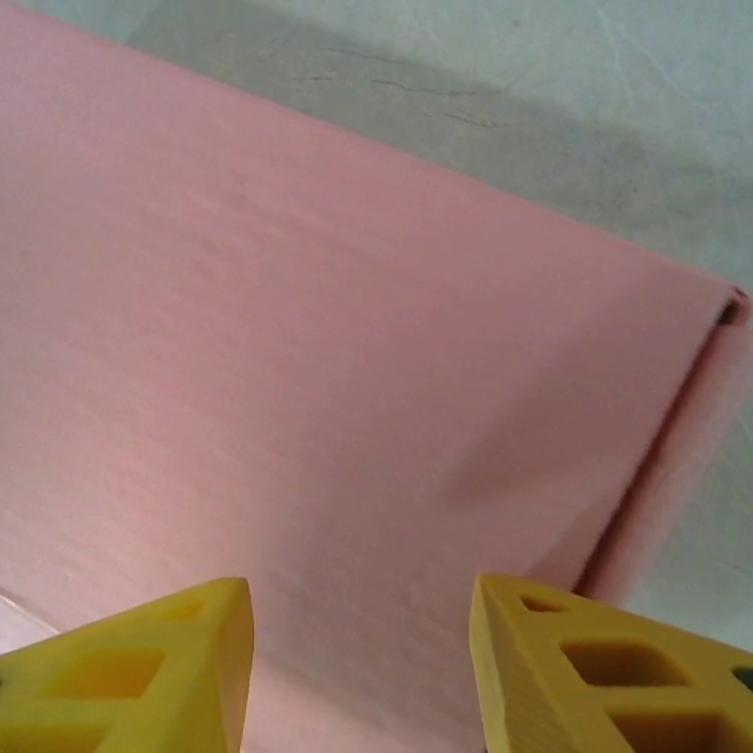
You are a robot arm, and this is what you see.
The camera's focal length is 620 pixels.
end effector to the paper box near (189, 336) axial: 30 mm
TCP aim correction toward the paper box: left 29 mm / up 32 mm
